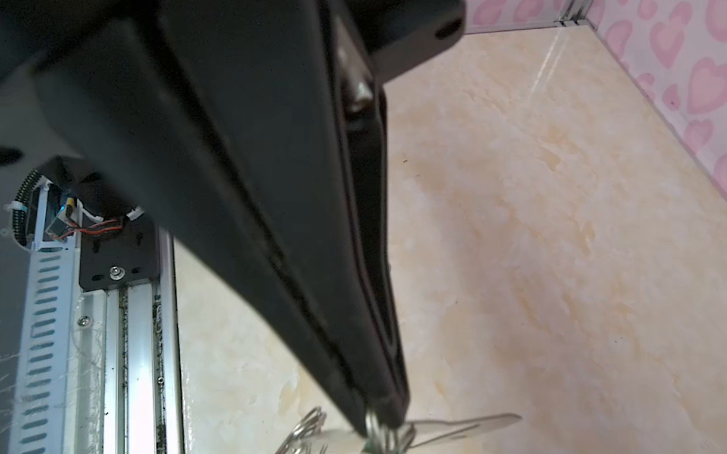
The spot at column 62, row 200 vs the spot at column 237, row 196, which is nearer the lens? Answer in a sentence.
It looks like the spot at column 237, row 196 is nearer.
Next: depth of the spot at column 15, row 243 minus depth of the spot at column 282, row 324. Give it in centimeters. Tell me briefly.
Around 35.6 cm, I think.
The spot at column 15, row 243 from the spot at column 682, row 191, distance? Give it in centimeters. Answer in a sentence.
My estimate is 80.1 cm.
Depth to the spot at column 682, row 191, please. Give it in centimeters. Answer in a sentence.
I'd estimate 53.3 cm.
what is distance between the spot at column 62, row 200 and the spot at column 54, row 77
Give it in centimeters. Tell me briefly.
48.3 cm or so.
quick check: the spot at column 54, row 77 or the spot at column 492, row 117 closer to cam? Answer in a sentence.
It's the spot at column 54, row 77.
